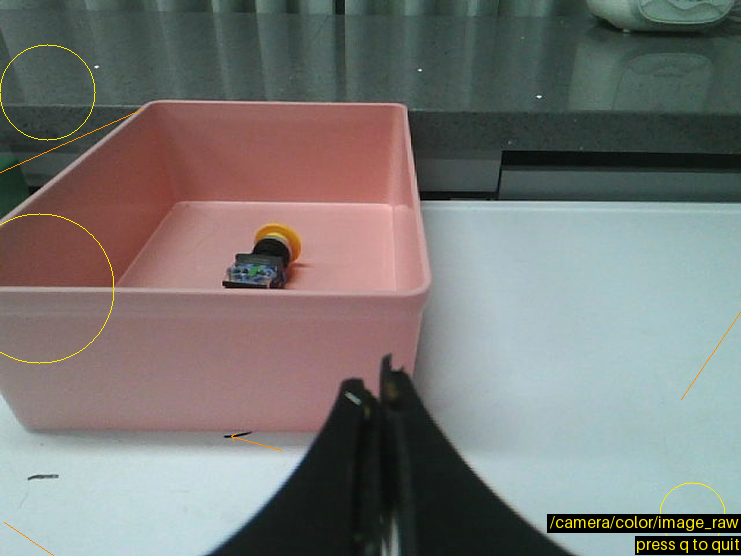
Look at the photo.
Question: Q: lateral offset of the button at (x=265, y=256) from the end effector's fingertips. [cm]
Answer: left by 8.1

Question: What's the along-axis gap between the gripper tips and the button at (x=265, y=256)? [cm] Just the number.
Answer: 30.2

